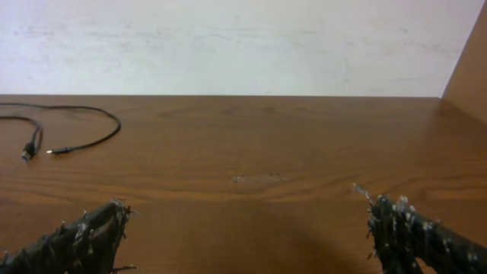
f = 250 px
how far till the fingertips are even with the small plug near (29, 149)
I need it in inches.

Around 10.6in to go.

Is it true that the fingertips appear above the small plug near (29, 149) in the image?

No.

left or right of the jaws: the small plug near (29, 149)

That's left.

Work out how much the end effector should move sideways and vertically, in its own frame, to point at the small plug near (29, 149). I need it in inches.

It's 13.4in to the left and 4.3in down in the gripper's frame.

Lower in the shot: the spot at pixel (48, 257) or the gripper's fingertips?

In the shot, the spot at pixel (48, 257) appears lower than the gripper's fingertips.

